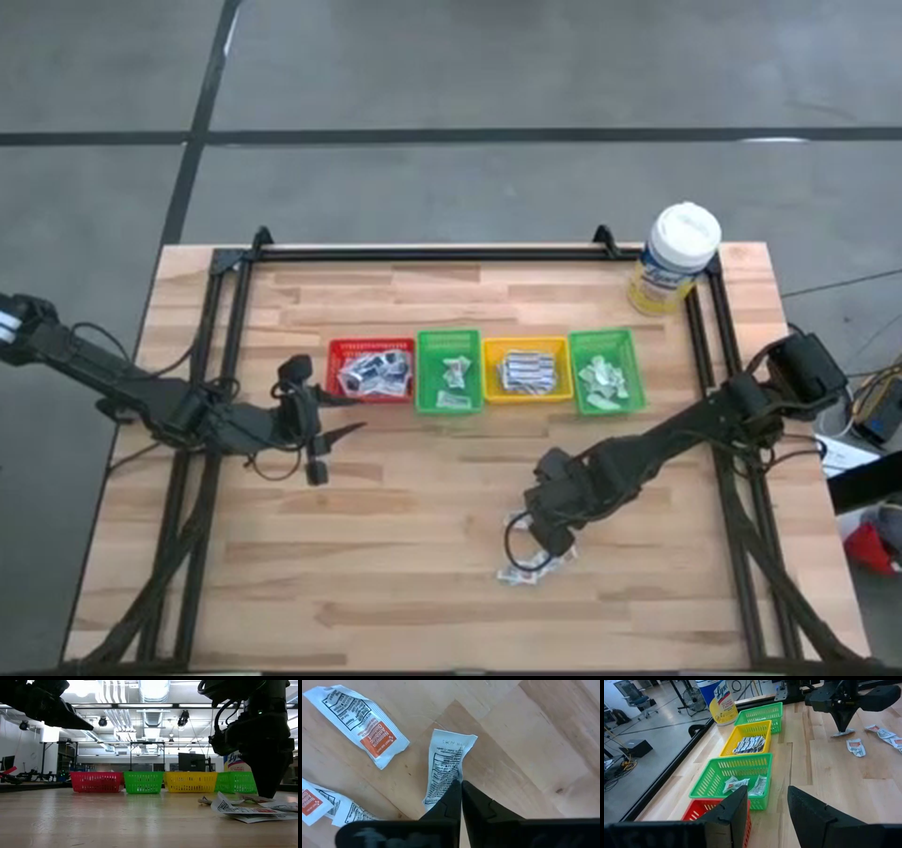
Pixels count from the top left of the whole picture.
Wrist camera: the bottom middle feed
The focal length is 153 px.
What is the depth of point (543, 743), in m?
0.088
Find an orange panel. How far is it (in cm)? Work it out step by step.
Position in the image: (379, 739)
Endpoints: (371, 732), (386, 748)
Apparent size = √((386 - 371)² + (748 - 732)²) = 22 px
Real size ≈ 1.1 cm
Depth = focal length · real size / apparent size = 153 · 1.1 / 22 = 7.7 cm
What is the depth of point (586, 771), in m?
0.094
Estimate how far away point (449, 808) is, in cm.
6.6
